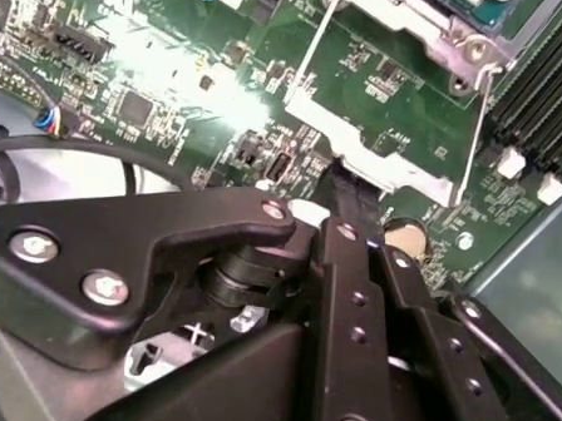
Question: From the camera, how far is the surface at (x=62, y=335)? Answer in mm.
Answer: The camera is 66 mm from the surface at (x=62, y=335).

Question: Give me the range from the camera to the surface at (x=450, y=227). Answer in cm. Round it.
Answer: The camera is 21 cm from the surface at (x=450, y=227).

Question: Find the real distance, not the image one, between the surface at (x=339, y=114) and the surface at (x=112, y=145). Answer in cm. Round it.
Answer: About 9 cm.

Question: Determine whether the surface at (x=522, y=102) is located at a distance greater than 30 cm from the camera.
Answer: No

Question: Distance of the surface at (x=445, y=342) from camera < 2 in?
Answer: No

